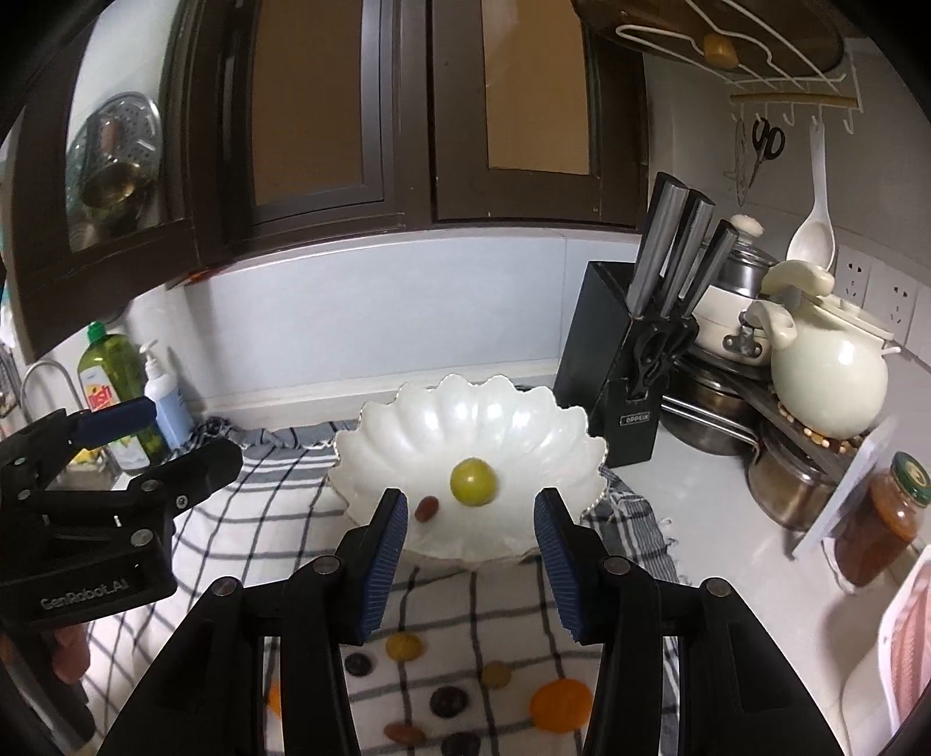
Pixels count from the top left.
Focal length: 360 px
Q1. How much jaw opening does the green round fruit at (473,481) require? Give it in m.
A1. 0.047 m

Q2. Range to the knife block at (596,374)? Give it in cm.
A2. 37.2 cm

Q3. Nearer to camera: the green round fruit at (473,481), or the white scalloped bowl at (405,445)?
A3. the green round fruit

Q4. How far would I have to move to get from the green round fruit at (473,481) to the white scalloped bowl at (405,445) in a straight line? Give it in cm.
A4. 12.6 cm

